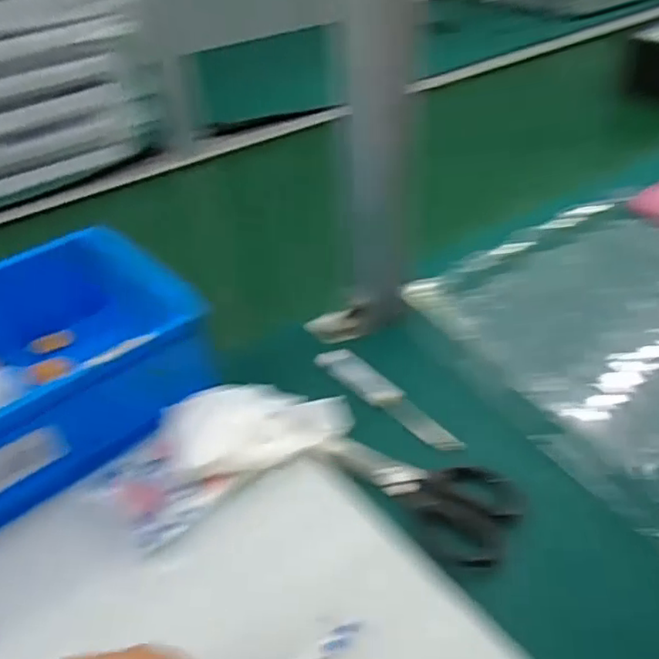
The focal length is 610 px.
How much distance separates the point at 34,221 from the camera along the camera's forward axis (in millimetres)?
822

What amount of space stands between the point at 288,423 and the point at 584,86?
788mm

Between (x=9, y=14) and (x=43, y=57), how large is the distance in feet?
0.17

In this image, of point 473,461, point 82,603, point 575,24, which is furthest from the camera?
point 575,24

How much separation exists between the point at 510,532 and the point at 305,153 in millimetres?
720

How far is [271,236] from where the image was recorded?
94.9 centimetres

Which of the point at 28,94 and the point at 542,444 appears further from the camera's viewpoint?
the point at 28,94

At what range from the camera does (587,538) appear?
38.6 centimetres

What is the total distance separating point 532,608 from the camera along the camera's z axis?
1.224 feet

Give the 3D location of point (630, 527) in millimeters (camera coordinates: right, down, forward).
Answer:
(189, 124, 382)

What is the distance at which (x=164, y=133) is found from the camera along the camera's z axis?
813 millimetres

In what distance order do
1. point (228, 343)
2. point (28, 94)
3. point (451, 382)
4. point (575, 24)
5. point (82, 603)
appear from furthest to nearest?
point (575, 24) > point (228, 343) > point (28, 94) > point (451, 382) > point (82, 603)

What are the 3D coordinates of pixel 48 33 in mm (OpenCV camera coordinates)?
(-326, -343, 710)

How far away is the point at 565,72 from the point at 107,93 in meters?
0.67

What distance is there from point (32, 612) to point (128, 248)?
0.31 meters

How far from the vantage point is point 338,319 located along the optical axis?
54.3 cm

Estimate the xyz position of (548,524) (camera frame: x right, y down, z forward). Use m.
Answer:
(0.141, 0.126, 0.393)

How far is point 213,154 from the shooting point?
2.823 feet

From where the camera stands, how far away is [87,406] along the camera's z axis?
0.40 meters

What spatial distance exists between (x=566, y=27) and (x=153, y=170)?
937 millimetres

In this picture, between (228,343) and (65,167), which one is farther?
(228,343)

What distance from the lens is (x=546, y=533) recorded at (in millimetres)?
390

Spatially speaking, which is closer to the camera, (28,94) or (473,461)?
(473,461)
